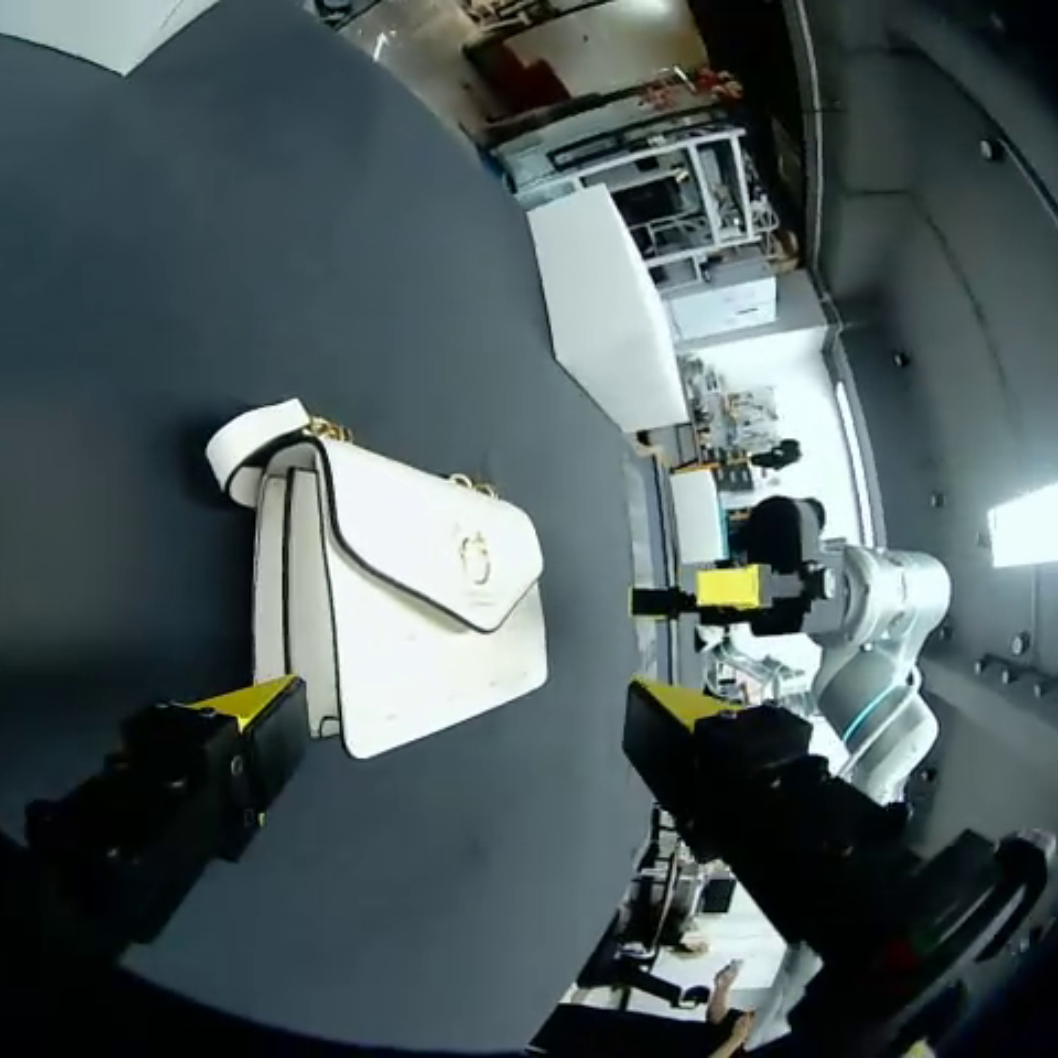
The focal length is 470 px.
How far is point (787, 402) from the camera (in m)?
4.77
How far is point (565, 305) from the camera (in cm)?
60.7
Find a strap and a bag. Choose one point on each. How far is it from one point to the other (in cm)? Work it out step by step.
Strap: pixel (250, 441), depth ≈ 17.1 cm
Bag: pixel (411, 598), depth ≈ 20.7 cm
Gap across the image ≈ 9.0 cm
Depth gap = 20.7 - 17.1 = 3.6 cm
Distance = √(gap across the image² + depth gap²) = √(9.0² + 3.6²) = 9.7 cm
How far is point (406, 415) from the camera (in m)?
0.32
